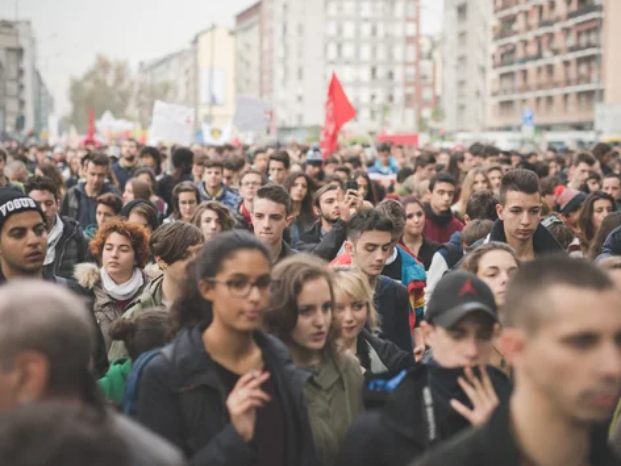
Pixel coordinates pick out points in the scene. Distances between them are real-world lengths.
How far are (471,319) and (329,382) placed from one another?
866 millimetres

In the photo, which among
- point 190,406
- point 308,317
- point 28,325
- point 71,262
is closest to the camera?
point 28,325

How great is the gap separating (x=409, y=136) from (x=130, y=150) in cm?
4122

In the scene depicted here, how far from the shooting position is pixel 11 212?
5.93m

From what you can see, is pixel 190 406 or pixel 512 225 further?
pixel 512 225

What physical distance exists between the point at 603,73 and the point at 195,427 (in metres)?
77.7

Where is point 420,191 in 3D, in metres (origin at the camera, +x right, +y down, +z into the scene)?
(1.31, -0.49, 13.14)

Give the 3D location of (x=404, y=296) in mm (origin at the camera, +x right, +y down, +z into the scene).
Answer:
(596, 404, 6973)

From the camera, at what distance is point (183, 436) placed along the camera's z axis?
3.90 metres

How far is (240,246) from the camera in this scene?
13.6ft

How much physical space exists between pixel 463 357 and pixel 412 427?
35 cm

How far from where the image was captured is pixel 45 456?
2403mm

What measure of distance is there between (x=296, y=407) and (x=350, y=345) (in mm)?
1478

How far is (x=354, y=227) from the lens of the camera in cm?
721

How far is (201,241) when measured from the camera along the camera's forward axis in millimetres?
7049

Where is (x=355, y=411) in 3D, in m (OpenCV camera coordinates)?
(0.19, 0.75, 4.64)

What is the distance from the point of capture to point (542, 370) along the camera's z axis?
2.79 m

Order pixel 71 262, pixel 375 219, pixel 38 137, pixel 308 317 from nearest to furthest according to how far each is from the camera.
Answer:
1. pixel 308 317
2. pixel 375 219
3. pixel 71 262
4. pixel 38 137

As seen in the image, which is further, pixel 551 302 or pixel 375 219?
pixel 375 219

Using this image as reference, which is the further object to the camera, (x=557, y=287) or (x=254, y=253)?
(x=254, y=253)

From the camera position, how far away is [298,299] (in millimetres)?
4788

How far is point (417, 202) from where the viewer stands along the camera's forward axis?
32.4ft

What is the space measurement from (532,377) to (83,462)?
1148 mm
